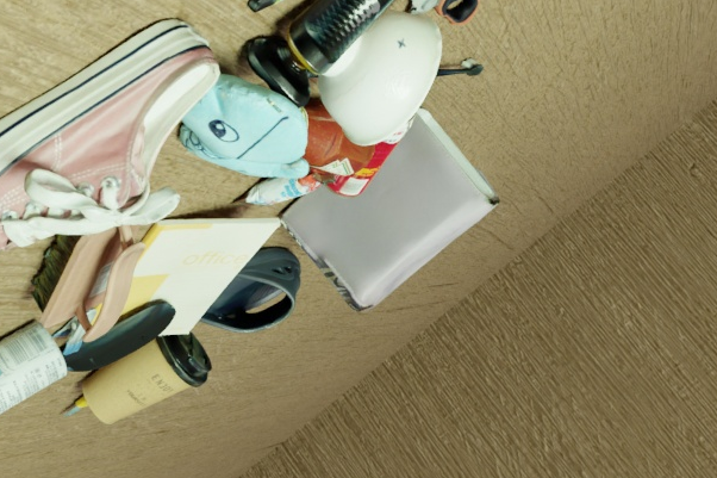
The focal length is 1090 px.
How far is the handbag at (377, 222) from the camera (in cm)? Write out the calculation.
Edges: (320, 270), (462, 152)
True size across the line of sight ~ 20.3 cm
Size in the image = sqrt((462 - 320)**2 + (270 - 152)**2) = 185 px
Depth = focal length * true size / size in the image = 1090 * 20.3 / 185 = 119.6 cm
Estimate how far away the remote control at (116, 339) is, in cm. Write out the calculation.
Edges: (68, 370), (172, 307)
True size across the line of sight ~ 12.5 cm
Size in the image = sqrt((172 - 68)**2 + (370 - 307)**2) = 122 px
Depth = focal length * true size / size in the image = 1090 * 12.5 / 122 = 111.7 cm
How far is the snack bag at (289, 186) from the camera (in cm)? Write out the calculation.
Edges: (240, 199), (331, 178)
True size across the line of sight ~ 9.1 cm
Size in the image = sqrt((331 - 240)**2 + (199 - 178)**2) = 93 px
Depth = focal length * true size / size in the image = 1090 * 9.1 / 93 = 106.7 cm
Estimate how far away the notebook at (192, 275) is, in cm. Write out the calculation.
Edges: (260, 218), (162, 333)
True size across the line of sight ~ 15.2 cm
Size in the image = sqrt((260 - 162)**2 + (333 - 218)**2) = 151 px
Depth = focal length * true size / size in the image = 1090 * 15.2 / 151 = 109.7 cm
